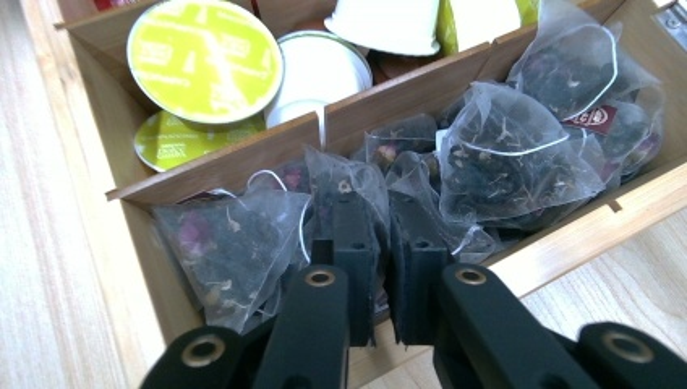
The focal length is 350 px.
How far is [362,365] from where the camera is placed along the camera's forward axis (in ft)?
0.30

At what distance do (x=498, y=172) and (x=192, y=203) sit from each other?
103 mm

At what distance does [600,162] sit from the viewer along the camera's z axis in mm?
129

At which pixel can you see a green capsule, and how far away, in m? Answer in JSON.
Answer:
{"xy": [204, 59], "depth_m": 0.125}

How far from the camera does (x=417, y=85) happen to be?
0.13 m

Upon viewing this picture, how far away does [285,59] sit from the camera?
0.14m

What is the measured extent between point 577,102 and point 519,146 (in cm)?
4.4

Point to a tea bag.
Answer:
(357, 182)

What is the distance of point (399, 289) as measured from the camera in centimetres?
7.8

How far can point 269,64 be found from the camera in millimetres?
134

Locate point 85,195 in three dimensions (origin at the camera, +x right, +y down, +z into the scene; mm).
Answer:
(-77, 0, 105)

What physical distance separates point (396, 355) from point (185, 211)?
7.9 cm

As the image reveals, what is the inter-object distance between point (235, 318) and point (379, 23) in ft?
0.39

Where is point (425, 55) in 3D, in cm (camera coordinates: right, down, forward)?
(3.7, -6.1, 15.6)

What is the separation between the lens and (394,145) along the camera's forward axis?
0.14 meters

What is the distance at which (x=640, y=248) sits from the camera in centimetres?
18.2

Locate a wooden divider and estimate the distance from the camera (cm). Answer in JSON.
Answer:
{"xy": [389, 98], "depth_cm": 12.5}

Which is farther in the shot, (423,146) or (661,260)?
(661,260)

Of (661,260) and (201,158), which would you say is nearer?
(201,158)

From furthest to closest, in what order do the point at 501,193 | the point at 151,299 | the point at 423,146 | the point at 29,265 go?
the point at 29,265, the point at 423,146, the point at 501,193, the point at 151,299
